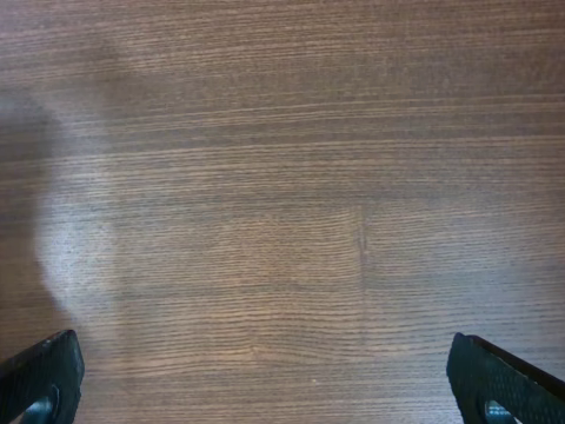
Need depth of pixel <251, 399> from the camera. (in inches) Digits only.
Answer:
9.9
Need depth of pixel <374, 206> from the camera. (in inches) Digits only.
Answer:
10.1
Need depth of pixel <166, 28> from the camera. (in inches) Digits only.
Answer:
10.3
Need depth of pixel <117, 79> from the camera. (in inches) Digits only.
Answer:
10.3
